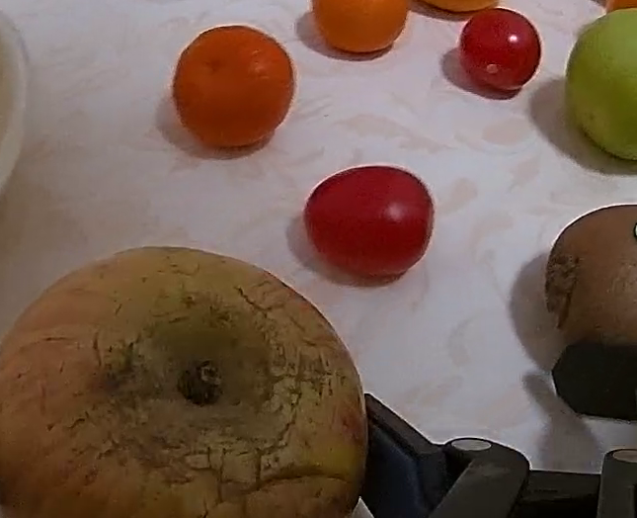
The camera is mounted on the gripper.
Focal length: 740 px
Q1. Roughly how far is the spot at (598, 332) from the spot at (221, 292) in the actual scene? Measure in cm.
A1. 10.1 centimetres.

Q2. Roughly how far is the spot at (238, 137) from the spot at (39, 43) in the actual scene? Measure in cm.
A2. 10.2 centimetres.

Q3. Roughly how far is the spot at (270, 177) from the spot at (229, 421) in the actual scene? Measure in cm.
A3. 12.8 centimetres.

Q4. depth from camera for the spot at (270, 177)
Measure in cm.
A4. 22.7 centimetres.

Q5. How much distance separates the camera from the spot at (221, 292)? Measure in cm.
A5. 12.5 centimetres.

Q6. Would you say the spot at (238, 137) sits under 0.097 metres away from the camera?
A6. Nope.

